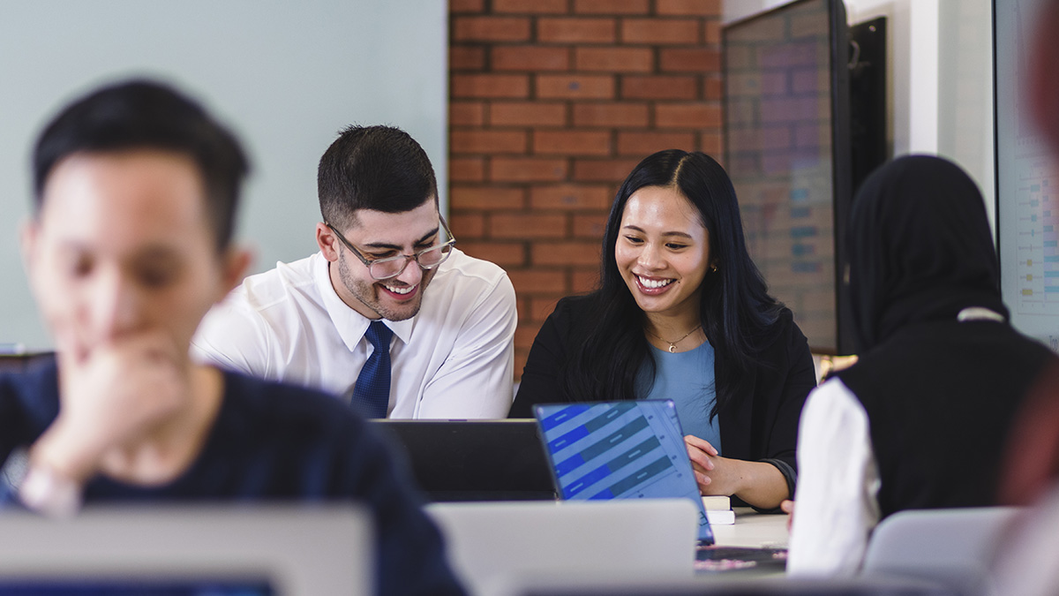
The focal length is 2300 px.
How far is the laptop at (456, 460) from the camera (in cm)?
406.7
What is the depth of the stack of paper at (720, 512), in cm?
485.9
